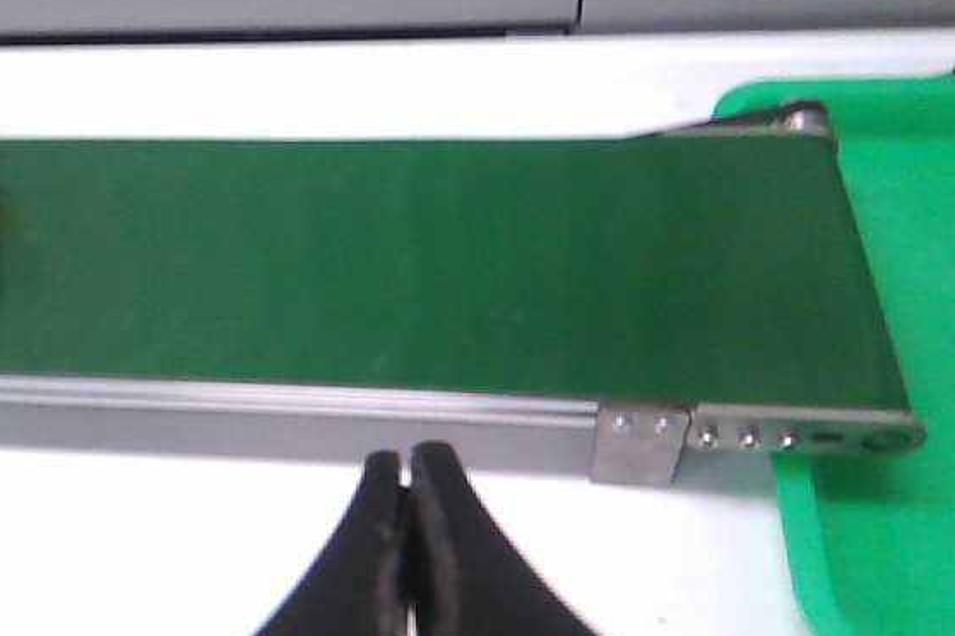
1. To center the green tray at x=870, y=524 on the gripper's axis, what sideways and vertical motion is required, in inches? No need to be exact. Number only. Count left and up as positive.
(-7, -6)
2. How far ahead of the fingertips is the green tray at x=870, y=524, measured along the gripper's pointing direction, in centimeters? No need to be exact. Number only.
19
